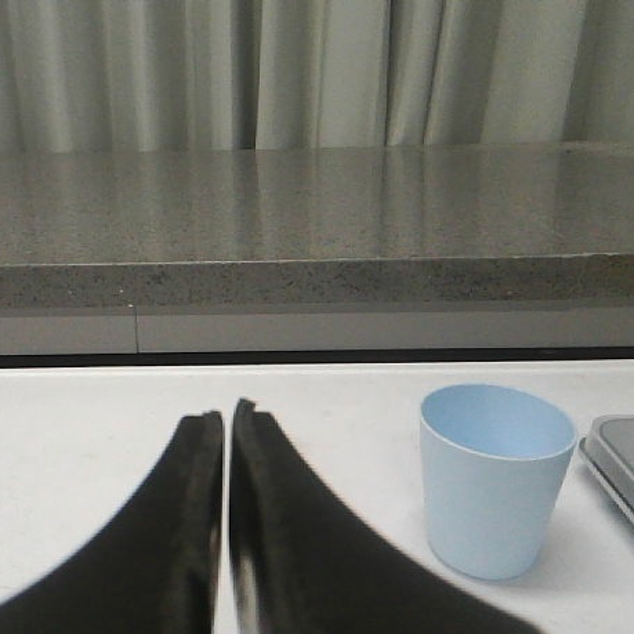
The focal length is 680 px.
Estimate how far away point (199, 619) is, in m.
0.069
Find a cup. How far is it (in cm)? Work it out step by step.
Location: (496, 442)
Opposite edges: (450, 565), (510, 389)
Apparent size = √((510 − 450)² + (565 − 389)²) = 186 px
Real size ≈ 10.1 cm
Distance = focal length × real size ÷ apparent size = 680 × 10.1 ÷ 186 = 36.9 cm
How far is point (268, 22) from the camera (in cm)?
108.2
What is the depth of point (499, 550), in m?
0.344
